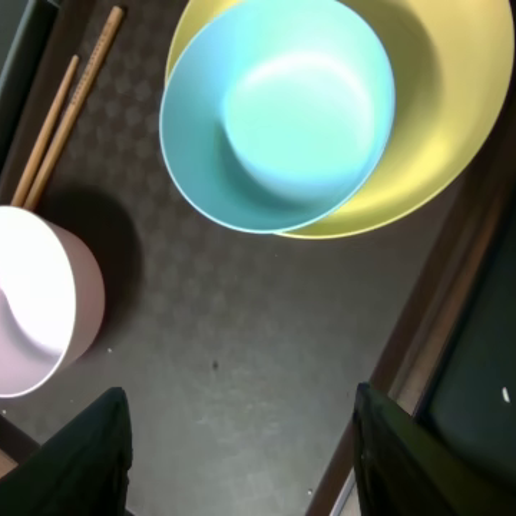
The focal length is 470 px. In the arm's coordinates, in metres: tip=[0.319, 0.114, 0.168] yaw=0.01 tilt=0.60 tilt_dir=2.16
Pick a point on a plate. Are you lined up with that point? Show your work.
Plate: pixel (447, 37)
Where the gripper would land, going straight down: (344, 337)
Offset right in the picture ≈ 0.057 m
Offset up in the picture ≈ 0.156 m
Picture right, in the arm's axes = (cos(yaw), sin(yaw)) = (cos(0.01), sin(0.01)) = (1.000, 0.010)
Picture up, in the arm's axes = (-sin(yaw), cos(yaw)) = (-0.010, 1.000)
Move = offset right · picture right + offset up · picture up = 0.057 · (1.000, 0.010) + 0.156 · (-0.010, 1.000) = (0.055, 0.157) m
Goal = tip + move = (0.319, 0.114) + (0.055, 0.157) = (0.374, 0.271) m
Length of the move = √(0.055² + 0.157²) = 0.166 m
Lined up (within 0.02 m)? 0.166 ≥ 0.02, so no
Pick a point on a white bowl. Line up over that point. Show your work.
White bowl: pixel (17, 285)
Where the gripper would land, going straight down: (344, 337)
Offset right in the picture ≈ -0.235 m
Offset up in the picture ≈ 0.027 m
Picture right, in the arm's axes = (cos(yaw), sin(yaw)) = (cos(0.01), sin(0.01)) = (1.000, 0.010)
Picture up, in the arm's axes = (-sin(yaw), cos(yaw)) = (-0.010, 1.000)
Move = offset right · picture right + offset up · picture up = -0.235 · (1.000, 0.010) + 0.027 · (-0.010, 1.000) = (-0.235, 0.025) m
Goal = tip + move = (0.319, 0.114) + (-0.235, 0.025) = (0.084, 0.139) m
Length of the move = √((-0.235)² + 0.025²) = 0.236 m
Already lined up (within 0.02 m)? 0.236 ≥ 0.02, so no
